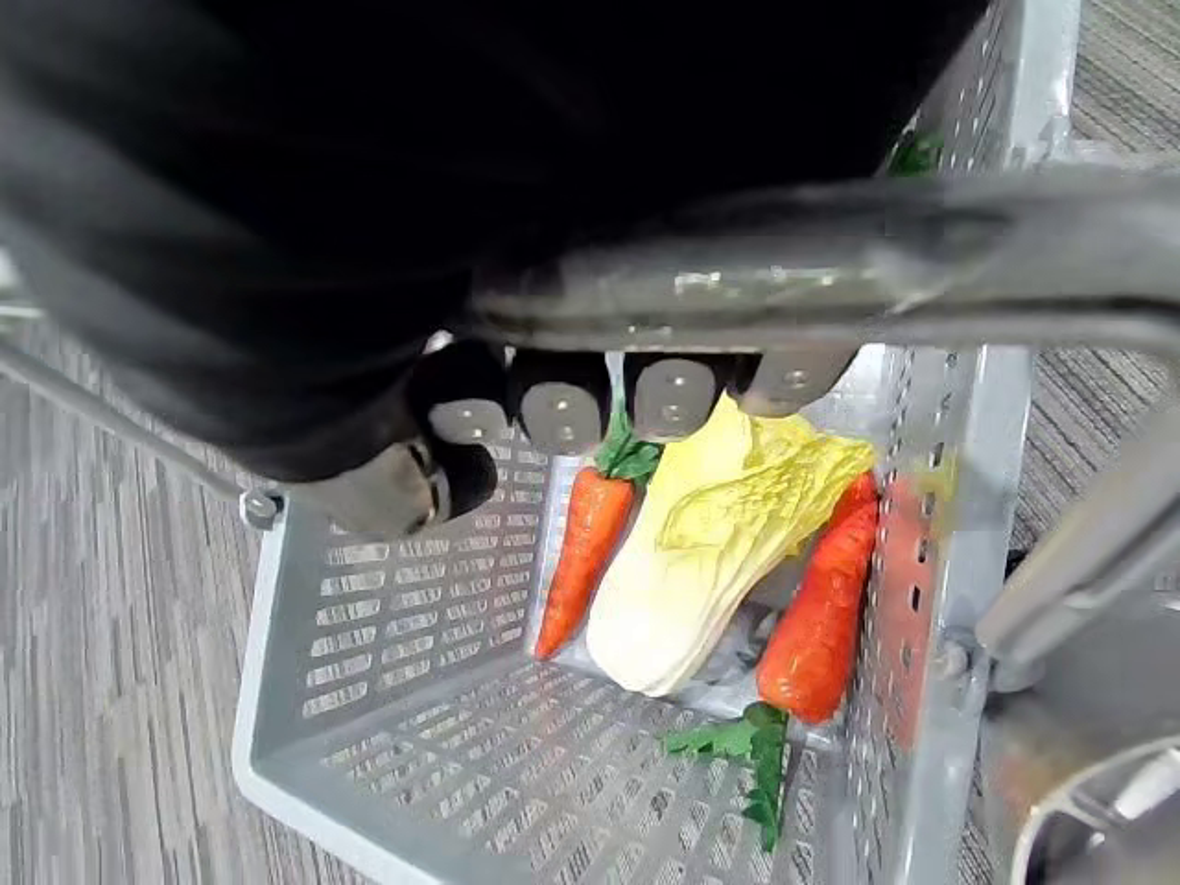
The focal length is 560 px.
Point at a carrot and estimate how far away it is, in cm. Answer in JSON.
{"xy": [804, 668], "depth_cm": 29.0}
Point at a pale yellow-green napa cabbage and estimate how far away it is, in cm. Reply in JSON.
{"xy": [740, 493], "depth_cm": 29.9}
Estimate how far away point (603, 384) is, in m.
0.093
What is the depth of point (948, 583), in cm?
14.8
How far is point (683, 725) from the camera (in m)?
0.320
